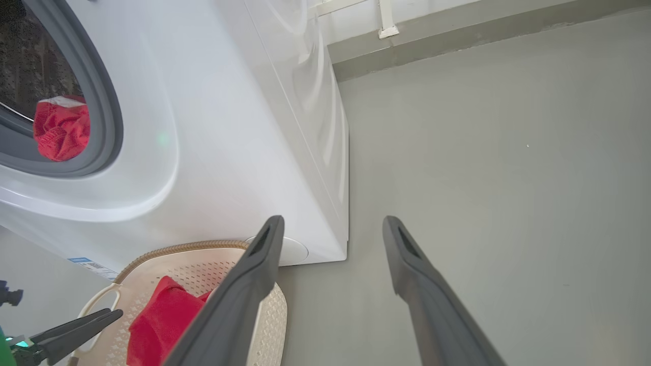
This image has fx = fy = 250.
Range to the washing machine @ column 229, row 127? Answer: 24.3 centimeters
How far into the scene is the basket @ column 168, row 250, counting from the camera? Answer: 42.0 centimeters
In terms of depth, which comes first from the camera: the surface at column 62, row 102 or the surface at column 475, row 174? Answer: the surface at column 62, row 102
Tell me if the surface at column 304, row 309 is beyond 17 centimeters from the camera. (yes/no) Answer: yes
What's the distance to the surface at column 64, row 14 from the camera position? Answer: 19.1 centimeters
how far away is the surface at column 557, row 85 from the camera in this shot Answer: 60.1 centimeters
